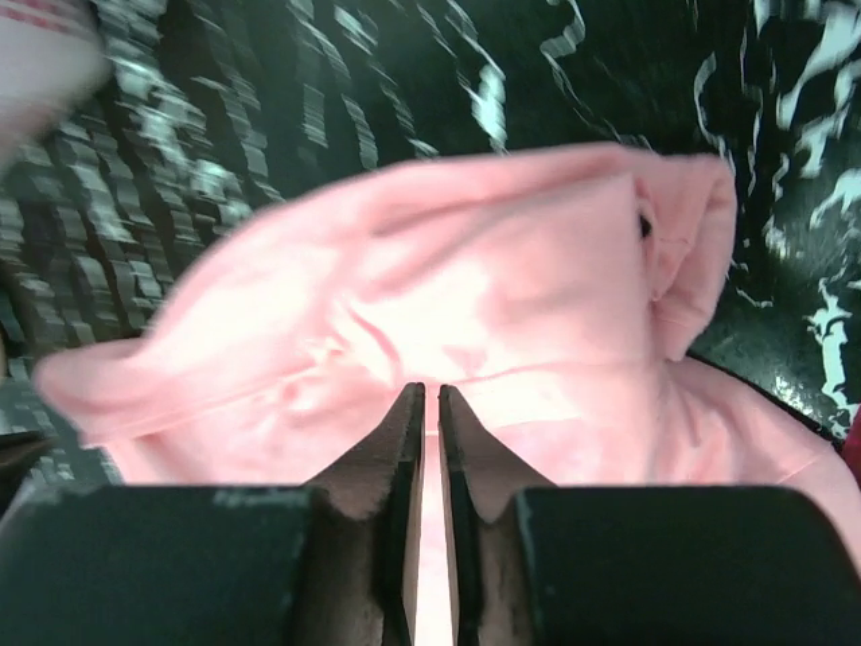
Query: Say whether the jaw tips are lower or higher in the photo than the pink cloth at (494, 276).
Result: lower
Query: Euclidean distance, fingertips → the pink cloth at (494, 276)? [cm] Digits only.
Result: 10.8
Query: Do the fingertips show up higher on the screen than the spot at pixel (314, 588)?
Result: yes
